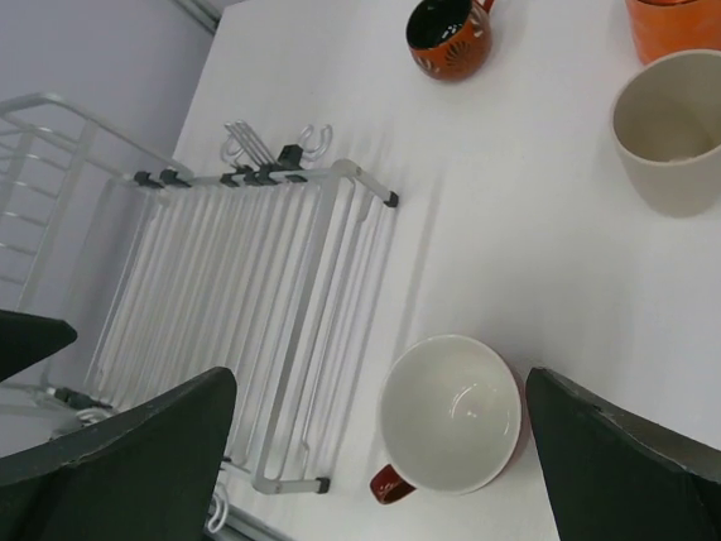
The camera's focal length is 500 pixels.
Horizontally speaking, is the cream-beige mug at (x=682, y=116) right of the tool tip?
Yes
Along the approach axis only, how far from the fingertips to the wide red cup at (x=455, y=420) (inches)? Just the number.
4.6
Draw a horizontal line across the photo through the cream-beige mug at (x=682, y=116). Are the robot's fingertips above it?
No
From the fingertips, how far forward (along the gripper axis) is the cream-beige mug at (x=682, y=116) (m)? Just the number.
0.244
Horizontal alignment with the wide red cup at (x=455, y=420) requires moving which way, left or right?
right
